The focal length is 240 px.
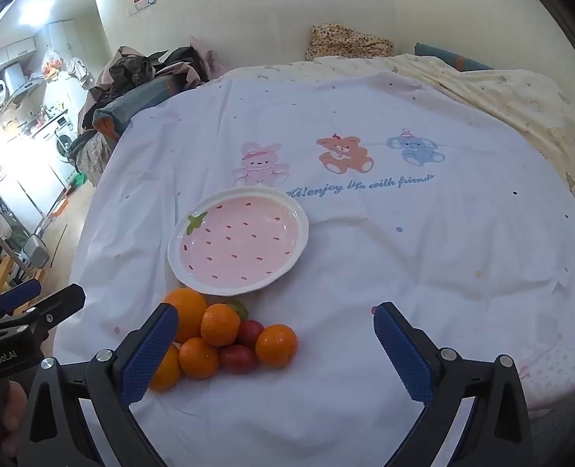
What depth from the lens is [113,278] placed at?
28.9cm

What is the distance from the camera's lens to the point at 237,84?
744mm

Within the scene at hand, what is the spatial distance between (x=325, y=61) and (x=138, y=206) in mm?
1121

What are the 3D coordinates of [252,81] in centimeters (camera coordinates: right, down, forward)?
(-12.8, -58.8, 78.1)

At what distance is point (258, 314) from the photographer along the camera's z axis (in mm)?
260

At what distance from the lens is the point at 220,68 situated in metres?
1.144

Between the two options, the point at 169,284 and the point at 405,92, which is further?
the point at 405,92

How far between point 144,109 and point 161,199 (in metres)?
0.394

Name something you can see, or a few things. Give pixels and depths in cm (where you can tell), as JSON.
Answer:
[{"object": "pink strawberty-patterned bowl", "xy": [238, 240], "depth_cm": 34.5}, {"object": "white printed sheet", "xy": [401, 250], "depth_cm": 28.7}, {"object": "yellowish blanket", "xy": [518, 95]}]

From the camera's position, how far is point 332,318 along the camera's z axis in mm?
240

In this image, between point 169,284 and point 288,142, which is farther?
point 288,142

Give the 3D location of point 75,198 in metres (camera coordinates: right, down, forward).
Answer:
(-2.070, -0.356, 1.624)

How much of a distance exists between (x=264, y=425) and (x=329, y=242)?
232mm

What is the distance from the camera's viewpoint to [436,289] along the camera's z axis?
0.796 feet

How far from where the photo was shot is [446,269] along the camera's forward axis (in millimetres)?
256

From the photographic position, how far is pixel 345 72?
85.7cm

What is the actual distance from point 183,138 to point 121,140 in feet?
0.558

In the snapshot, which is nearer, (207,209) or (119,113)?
(207,209)
